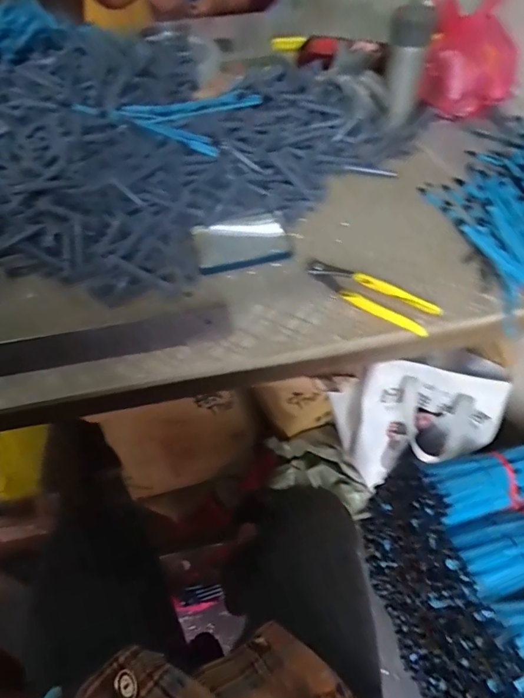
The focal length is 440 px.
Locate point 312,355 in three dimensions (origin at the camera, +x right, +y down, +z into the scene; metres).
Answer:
(0.057, 0.007, 0.506)

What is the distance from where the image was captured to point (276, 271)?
22.90 inches

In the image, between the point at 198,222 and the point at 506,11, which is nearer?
the point at 198,222

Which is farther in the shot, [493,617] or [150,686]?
[493,617]

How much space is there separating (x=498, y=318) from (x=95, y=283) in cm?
49.1

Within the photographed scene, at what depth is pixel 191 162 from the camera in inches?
27.15

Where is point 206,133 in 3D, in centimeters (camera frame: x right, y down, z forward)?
(-9.3, -36.1, 74.2)

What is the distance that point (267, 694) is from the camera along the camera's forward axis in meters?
0.358

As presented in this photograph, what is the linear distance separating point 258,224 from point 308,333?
8.27 inches

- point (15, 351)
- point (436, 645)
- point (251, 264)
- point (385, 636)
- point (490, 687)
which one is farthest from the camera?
point (385, 636)

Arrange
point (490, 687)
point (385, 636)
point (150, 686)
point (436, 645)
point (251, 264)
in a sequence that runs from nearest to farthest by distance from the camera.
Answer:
point (150, 686)
point (251, 264)
point (490, 687)
point (436, 645)
point (385, 636)

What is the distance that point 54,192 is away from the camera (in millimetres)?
620

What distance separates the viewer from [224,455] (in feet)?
3.653

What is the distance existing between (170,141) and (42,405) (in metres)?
0.453

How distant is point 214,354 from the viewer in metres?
0.491

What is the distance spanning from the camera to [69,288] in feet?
1.869

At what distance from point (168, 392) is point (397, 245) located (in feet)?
1.230

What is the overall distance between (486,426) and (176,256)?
62.6 centimetres

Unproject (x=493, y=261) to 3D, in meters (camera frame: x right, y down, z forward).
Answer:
(0.292, -0.111, 0.562)

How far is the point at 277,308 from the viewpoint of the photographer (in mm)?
535

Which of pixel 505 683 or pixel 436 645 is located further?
pixel 436 645

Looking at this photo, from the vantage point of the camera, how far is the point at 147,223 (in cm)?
59.7

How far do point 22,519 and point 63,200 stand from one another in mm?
668
